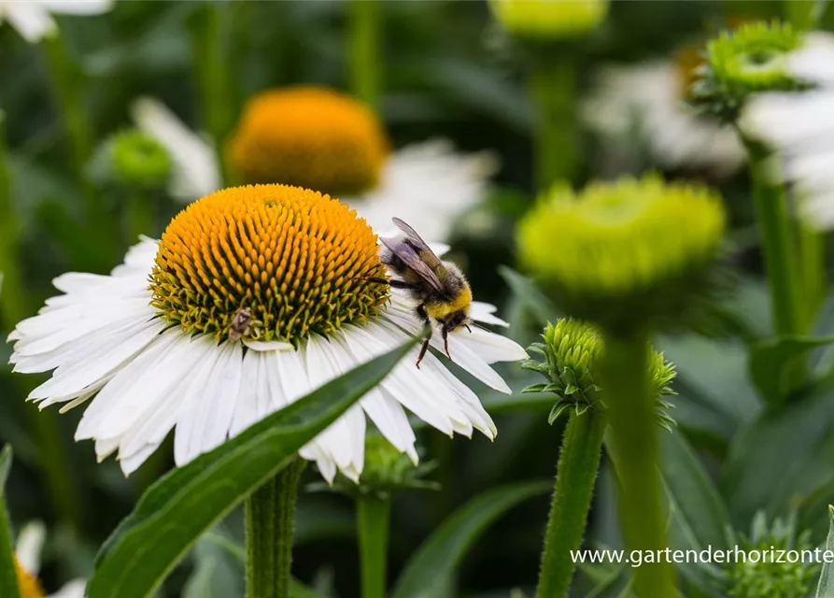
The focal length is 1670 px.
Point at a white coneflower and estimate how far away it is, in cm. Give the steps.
Position in the image: (272, 342)
Opposite edges: (14, 334), (522, 349)
Apparent span = √((522 - 14)² + (349 - 334)²) = 508 px
Actual span ≈ 8.2 cm
Depth = focal length × actual span / apparent span = 1670 × 8.2 / 508 = 27.0 cm
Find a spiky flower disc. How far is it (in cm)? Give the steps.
Position in the image: (266, 263)
Opposite edges: (154, 267), (380, 263)
Apparent span = √((380 - 154)² + (267 - 263)²) = 226 px
Actual span ≈ 3.7 cm
Depth = focal length × actual span / apparent span = 1670 × 3.7 / 226 = 27.3 cm
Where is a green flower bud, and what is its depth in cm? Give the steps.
Position in the image: (624, 249)
Opposite edges: (521, 258), (721, 237)
Apparent span = √((721 - 521)² + (258 - 237)²) = 201 px
Actual span ≈ 2.4 cm
Depth = focal length × actual span / apparent span = 1670 × 2.4 / 201 = 19.9 cm
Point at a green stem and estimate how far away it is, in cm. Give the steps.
Position in the image: (776, 244)
Opposite edges: (756, 143), (793, 334)
Apparent span = √((793 - 756)² + (334 - 143)²) = 195 px
Actual span ≈ 4.0 cm
Depth = focal length × actual span / apparent span = 1670 × 4.0 / 195 = 34.3 cm
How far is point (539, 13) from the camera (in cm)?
47.2
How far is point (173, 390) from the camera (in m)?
0.256
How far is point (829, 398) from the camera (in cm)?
35.2
